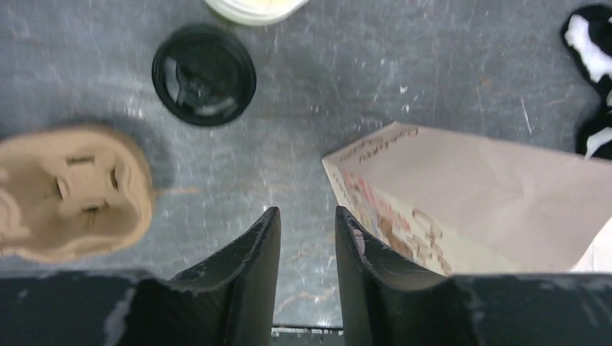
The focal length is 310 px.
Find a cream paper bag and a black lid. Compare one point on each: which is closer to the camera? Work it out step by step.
Cream paper bag: at (481, 205), depth ~ 21.3 cm
Black lid: at (205, 81), depth ~ 30.1 cm
Comparison: 21.3 < 30.1
Answer: cream paper bag
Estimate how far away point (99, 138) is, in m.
0.24
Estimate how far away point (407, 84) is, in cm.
39.6
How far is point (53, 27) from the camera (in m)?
0.27
